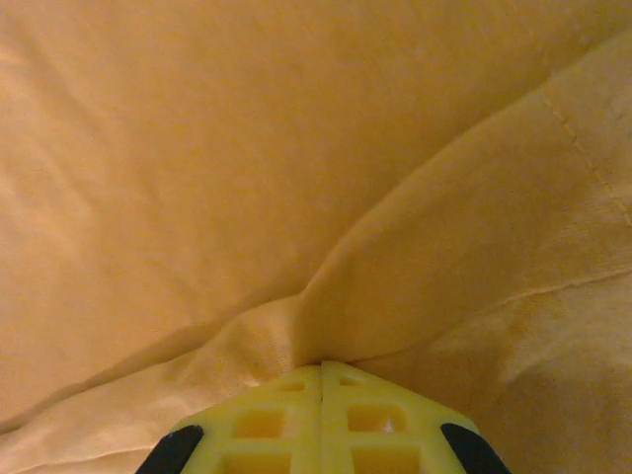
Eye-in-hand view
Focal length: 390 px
Query: From the camera's point of view, is the point at (444, 251) or the point at (83, 249) farther away?
Result: point at (83, 249)
Query: how far away is the point at (534, 220) from the camera in this shot
Report lengths in centimetres. A rough figure will do. Digits only.
Result: 7
Query: Report the depth value at the point at (436, 326). Report lengths in centimetres. A rough figure will do. Digits only.
Result: 8
Query: From the camera, how far is the point at (485, 280), in centimetres? A rough figure will do. Digits only.
Result: 8
Query: Looking at this photo, what's the depth of the point at (414, 225), in centimetres? A rough figure will do. Digits only.
Result: 8
